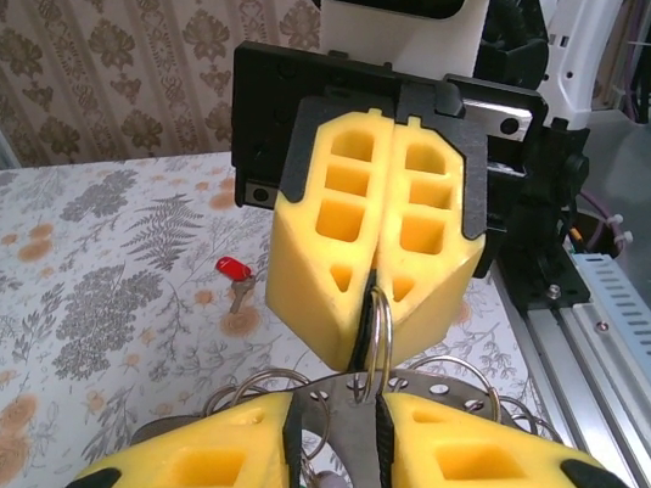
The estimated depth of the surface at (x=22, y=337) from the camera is 47 centimeters.
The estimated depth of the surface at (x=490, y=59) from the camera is 23 centimeters.
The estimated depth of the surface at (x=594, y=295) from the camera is 45 centimeters.
